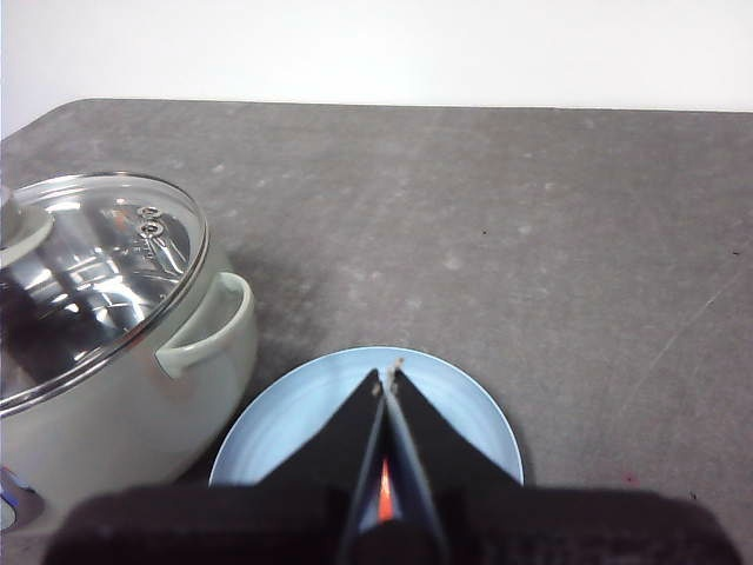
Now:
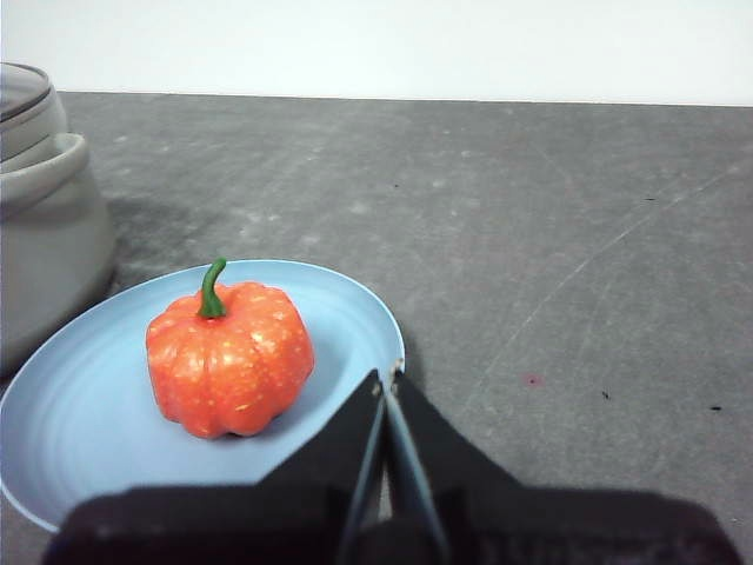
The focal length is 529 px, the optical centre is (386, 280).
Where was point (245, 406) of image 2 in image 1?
hidden
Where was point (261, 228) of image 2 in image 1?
[367, 289]
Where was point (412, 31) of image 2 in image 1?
[490, 40]
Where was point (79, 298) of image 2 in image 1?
[242, 393]
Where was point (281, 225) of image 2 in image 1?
[384, 285]
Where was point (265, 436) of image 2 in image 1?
hidden
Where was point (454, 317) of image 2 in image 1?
[555, 402]
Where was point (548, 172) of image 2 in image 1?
[634, 215]
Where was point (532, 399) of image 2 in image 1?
hidden
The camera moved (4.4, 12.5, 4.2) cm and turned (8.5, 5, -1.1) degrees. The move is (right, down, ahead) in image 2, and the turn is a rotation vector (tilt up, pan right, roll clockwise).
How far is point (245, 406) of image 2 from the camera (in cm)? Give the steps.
Same point in image 1: hidden, so can't triangulate
Estimated depth ~ 24.1 cm
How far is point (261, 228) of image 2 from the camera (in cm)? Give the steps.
Same point in image 1: (367, 289)
Lens distortion: small
Without the rotation = (367, 289) rotated by (-8.5, -5, 1.1) degrees = (319, 368)
Parallax in y = 368 - 228 = 140 px
Pixels from centre = 368 - 280 = 88 px
Depth = (focal length * move down - pixels from centre * move ahead) / parallax = (529 * 12.5 - 88 * 4.2) / 140 = (6612.5 - 369.6) / 140 = 6242.9 / 140 = 44.6 cm
